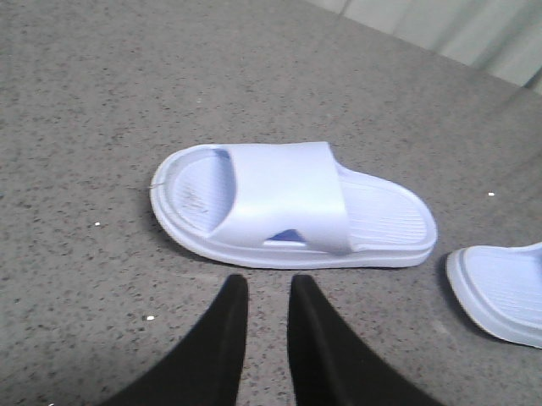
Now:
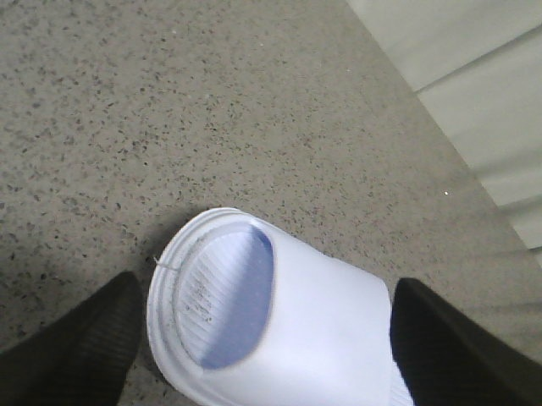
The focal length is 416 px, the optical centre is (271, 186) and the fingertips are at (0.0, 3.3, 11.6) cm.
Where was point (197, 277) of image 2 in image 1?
[184, 189]
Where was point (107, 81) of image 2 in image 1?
[78, 109]
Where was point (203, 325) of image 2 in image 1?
[202, 214]
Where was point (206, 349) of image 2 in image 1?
[210, 226]
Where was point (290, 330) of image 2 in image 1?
[255, 191]
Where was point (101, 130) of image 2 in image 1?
[87, 138]
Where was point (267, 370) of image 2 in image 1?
[247, 217]
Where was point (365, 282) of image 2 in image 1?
[307, 149]
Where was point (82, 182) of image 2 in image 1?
[89, 170]
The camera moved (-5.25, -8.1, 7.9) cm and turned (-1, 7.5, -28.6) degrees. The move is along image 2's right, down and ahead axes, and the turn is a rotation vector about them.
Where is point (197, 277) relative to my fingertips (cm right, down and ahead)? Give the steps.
In image 1: (184, 189)
Lens distortion: small
With the camera's turn undone = (184, 189) rotated by (1, -7.5, 28.6) degrees = (139, 125)
Shift in y = 125 − 277 = -152 px
Pixels from centre = 125 − 186 = -61 px
Depth = (focal length × move down − pixels from centre × move ahead) ÷ shift = (416 × (-8.1) − (-61) × 7.9) ÷ (-152) = (-3369.6 − (-481.9)) ÷ (-152) = -2887.7 ÷ (-152) = 19.0 cm
Right of the camera = (x − centre x) × depth ÷ focal length = (197 − 271) × 19.0 ÷ 416 = -3.4 cm
Down from the camera = (y − centre y) × depth ÷ focal length = (277 − 186) × 19.0 ÷ 416 = 4.2 cm
Offset = (right, down, depth) − fingertips = (-3.4, 4.2, 19.0) − (0.0, 3.3, 11.6) = (-3.4, 0.9, 7.4) cm
Between the fingers? no
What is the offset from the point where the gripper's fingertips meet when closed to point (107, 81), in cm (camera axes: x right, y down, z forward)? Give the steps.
In image 1: (78, 109)
Lens distortion: small
With the camera's turn undone = (78, 109) rotated by (1, -7.5, 28.6) degrees = (77, -6)
Shift in y = -6 − 81 = -87 px
Pixels from centre = -6 − 186 = -192 px
Depth = (focal length × move down − pixels from centre × move ahead) ÷ shift = (416 × (-8.1) − (-192) × 7.9) ÷ (-87) = (-3369.6 − (-1516.8)) ÷ (-87) = -1852.8 ÷ (-87) = 21.3 cm
Right of the camera = (x − centre x) × depth ÷ focal length = (107 − 271) × 21.3 ÷ 416 = -8.4 cm
Down from the camera = (y − centre y) × depth ÷ focal length = (81 − 186) × 21.3 ÷ 416 = -5.4 cm
Offset = (right, down, depth) − fingertips = (-8.4, -5.4, 21.3) − (0.0, 3.3, 11.6) = (-8.4, -8.7, 9.7) cm
Between the fingers? no
